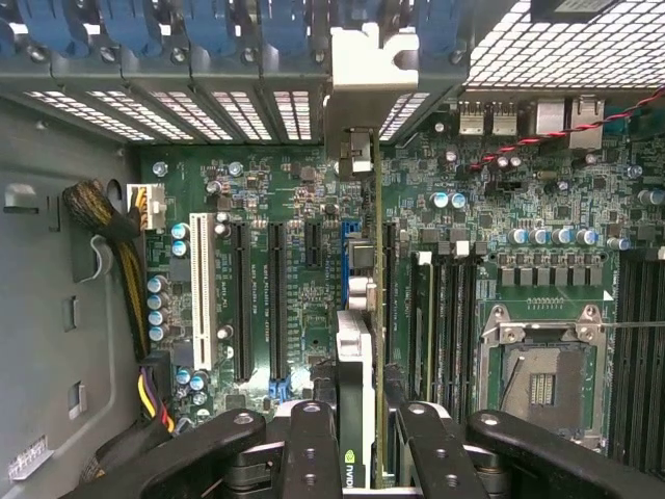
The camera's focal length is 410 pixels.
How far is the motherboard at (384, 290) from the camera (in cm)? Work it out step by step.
Actual size ≈ 27.2 cm
Edges: (150, 290), (618, 290)
Size in pixels = 618 − 150 = 468 px
Distance = focal length × actual size / size in pixels = 410 × 27.2 / 468 = 23.8 cm
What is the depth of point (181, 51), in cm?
11.7
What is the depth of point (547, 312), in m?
0.24
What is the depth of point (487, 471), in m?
0.09
